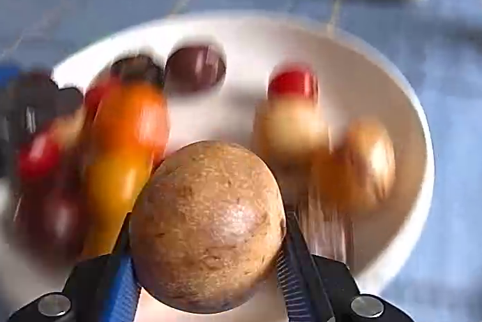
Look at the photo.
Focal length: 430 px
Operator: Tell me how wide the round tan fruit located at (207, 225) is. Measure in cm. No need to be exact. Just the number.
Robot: 4
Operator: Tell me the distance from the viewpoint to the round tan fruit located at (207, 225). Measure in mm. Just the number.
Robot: 101
